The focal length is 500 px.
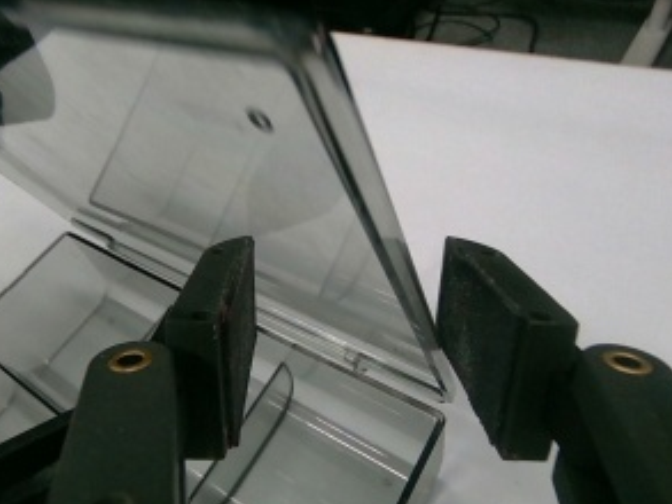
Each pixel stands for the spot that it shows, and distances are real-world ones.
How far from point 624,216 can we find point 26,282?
264 mm

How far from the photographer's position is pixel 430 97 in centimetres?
30.7

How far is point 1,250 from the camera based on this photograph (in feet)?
0.95

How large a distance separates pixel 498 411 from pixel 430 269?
155mm

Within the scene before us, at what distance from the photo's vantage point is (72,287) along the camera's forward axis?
228 millimetres

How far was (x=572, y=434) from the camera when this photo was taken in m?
0.07

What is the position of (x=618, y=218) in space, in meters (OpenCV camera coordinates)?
(0.125, -0.015, 0.228)

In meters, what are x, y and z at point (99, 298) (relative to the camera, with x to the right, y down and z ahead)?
(-0.120, 0.024, 0.246)

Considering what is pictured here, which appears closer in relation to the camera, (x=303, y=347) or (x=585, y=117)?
(x=303, y=347)

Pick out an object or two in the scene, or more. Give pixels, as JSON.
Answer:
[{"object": "lid", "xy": [200, 172]}]

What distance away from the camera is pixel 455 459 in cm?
17.5

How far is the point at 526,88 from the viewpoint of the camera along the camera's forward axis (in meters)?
0.30

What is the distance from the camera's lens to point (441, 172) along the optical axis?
26.5 centimetres

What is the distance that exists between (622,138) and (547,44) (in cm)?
140.4

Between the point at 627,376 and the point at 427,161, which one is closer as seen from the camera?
the point at 627,376

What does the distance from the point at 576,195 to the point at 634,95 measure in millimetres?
82

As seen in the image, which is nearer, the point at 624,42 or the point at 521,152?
the point at 521,152

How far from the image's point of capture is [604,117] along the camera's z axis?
0.27m
